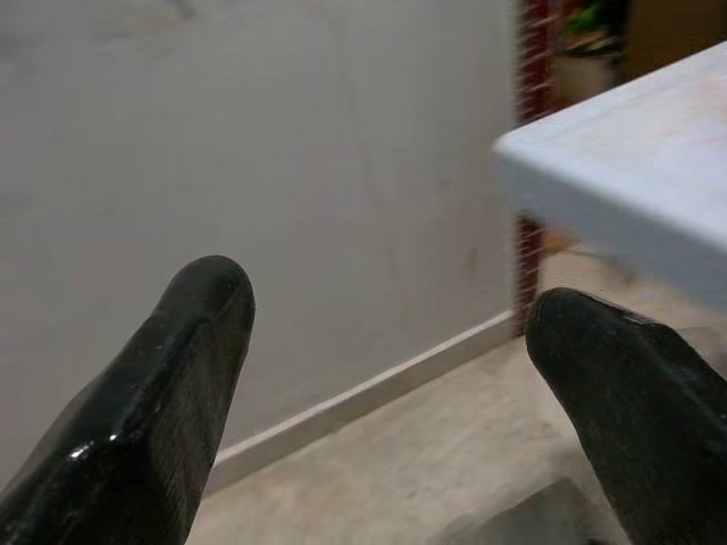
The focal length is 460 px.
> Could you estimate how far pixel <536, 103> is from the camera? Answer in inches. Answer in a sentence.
Along the camera's viewing axis, pixel <536, 103> is 33.6 in out.
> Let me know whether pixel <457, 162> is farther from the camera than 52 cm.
yes
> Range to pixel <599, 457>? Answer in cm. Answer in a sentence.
Seen from the camera, pixel <599, 457> lies at a depth of 8.1 cm.
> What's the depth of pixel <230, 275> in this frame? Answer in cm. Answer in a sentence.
The camera sees pixel <230, 275> at a depth of 9.2 cm.
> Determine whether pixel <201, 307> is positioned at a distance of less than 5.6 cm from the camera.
no
